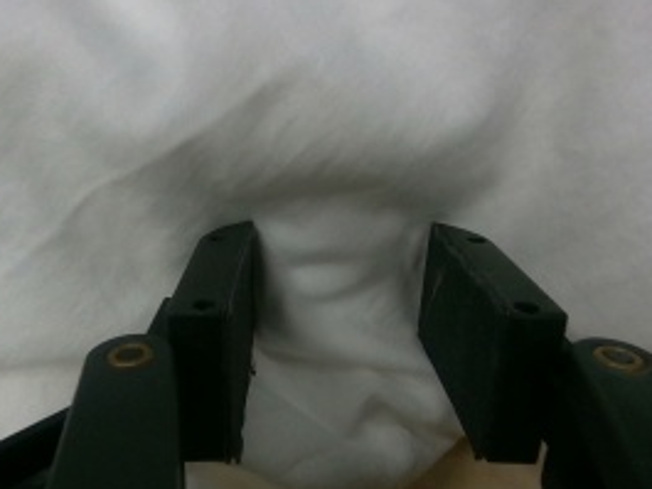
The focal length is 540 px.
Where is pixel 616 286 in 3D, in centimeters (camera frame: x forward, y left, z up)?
(12.2, -6.4, -0.9)

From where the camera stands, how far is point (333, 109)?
0.121 m

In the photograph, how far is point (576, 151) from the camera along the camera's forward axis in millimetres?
121

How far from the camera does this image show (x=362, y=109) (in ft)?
0.398

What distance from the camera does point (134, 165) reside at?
0.330 feet

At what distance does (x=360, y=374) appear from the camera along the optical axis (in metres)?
0.113

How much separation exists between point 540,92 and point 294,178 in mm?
71

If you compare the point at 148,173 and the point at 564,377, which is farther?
the point at 148,173

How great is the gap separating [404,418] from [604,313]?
0.052 meters

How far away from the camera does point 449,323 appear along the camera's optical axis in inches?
3.68

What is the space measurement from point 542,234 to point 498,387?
58 millimetres

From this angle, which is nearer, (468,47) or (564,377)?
(564,377)

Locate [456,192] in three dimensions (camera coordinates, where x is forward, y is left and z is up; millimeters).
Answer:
(119, -28, 11)

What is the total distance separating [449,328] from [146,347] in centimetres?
5.1

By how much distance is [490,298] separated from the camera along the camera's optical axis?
0.079 metres

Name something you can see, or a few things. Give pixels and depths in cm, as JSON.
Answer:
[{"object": "cloth", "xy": [259, 72], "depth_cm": 9.5}]

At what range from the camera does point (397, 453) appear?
0.109 m
